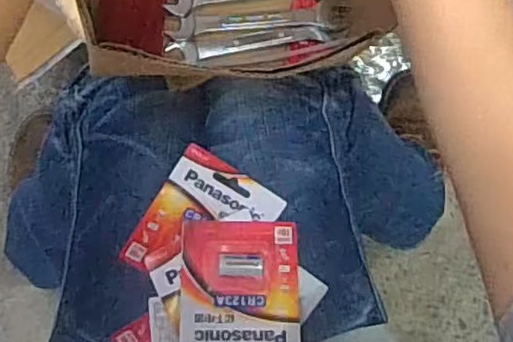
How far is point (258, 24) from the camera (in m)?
0.457
